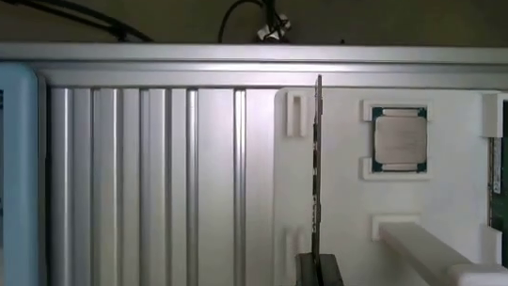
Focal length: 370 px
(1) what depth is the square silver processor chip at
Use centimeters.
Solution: approx. 28.9 centimeters
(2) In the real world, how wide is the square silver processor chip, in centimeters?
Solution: approx. 4.2 centimeters
